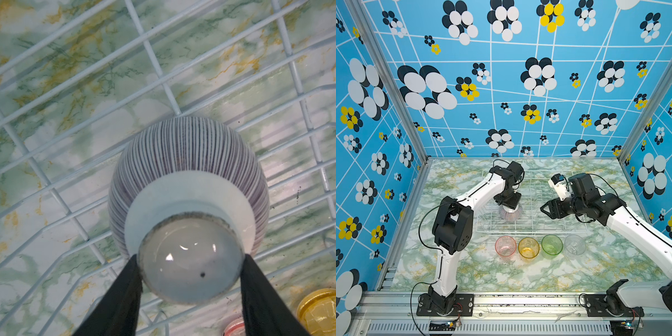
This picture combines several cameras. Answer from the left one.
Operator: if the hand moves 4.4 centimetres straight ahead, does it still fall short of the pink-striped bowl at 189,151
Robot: no
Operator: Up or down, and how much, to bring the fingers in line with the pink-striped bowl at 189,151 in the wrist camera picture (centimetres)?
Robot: up by 4.5
